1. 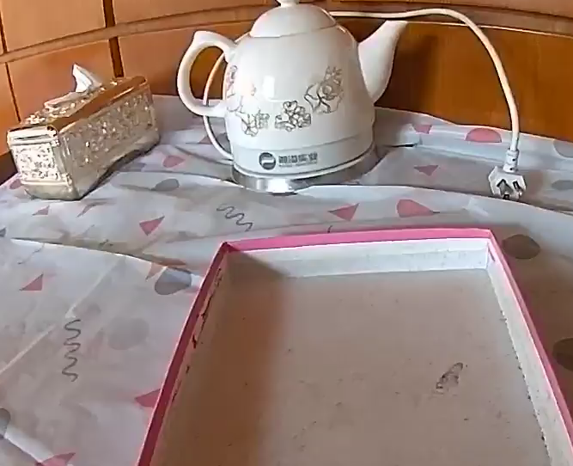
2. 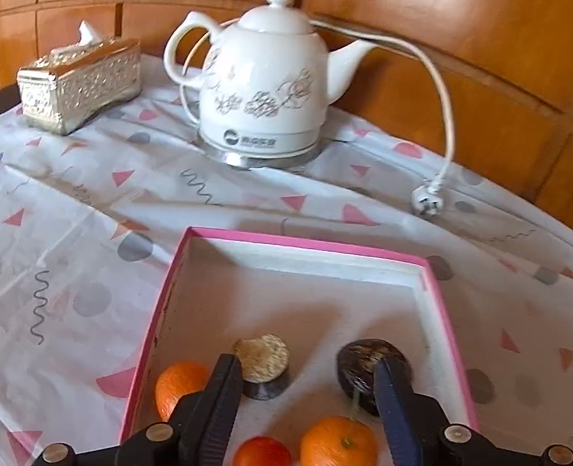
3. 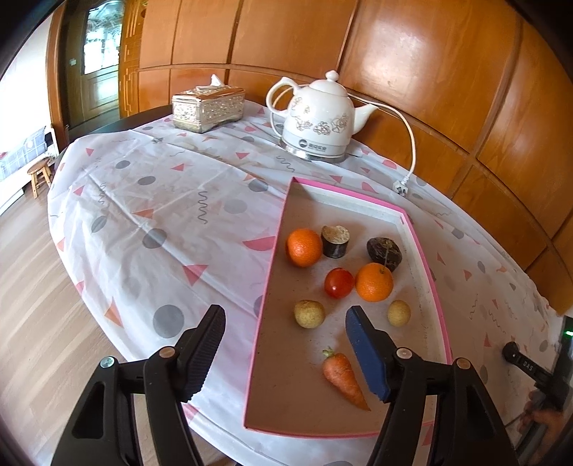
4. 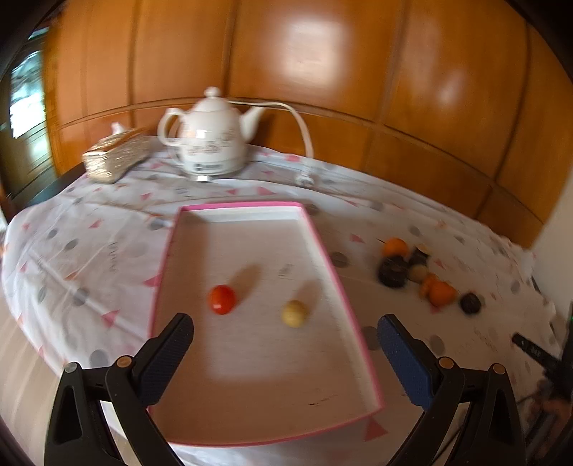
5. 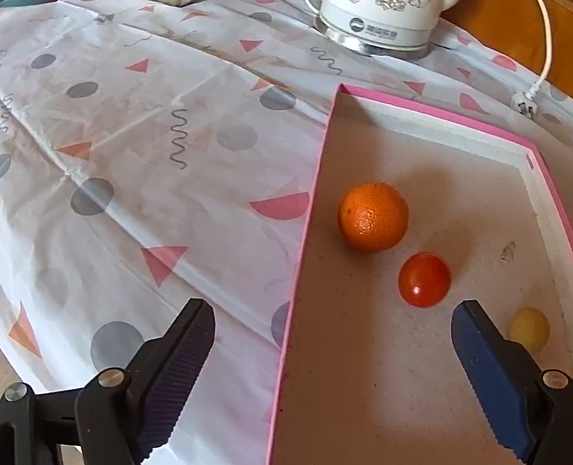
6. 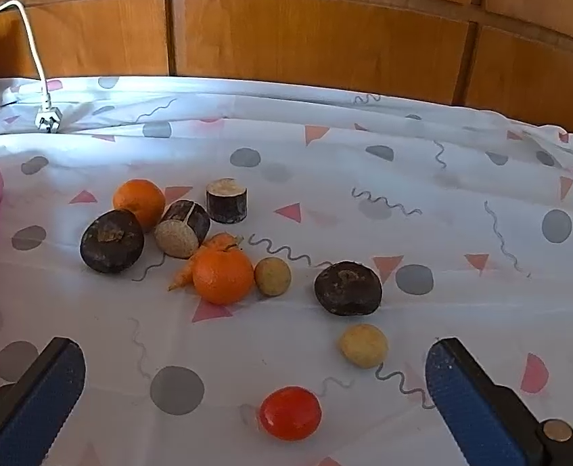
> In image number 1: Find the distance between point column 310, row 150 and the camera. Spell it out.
Forty-nine centimetres.
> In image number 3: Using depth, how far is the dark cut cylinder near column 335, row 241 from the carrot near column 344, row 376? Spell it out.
Fourteen centimetres.
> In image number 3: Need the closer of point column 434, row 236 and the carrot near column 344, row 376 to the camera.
The carrot near column 344, row 376.
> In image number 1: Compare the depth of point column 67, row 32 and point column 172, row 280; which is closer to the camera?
Point column 172, row 280.
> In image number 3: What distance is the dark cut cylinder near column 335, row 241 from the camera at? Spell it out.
Twenty-three centimetres.
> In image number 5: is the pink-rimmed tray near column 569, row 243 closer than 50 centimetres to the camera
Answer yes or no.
Yes.
